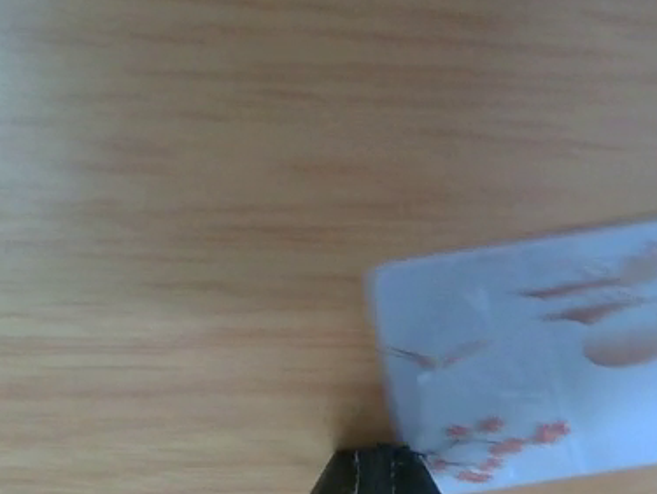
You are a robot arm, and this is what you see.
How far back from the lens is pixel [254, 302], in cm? 6.9 centimeters
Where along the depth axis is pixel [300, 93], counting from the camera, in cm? 5.1 centimeters
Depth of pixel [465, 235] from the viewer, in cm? 6.3 centimeters
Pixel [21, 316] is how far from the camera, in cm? 6.8 centimeters
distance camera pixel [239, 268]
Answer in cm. 6.5 centimeters
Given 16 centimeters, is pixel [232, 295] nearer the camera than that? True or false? true
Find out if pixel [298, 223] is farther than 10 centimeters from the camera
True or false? false
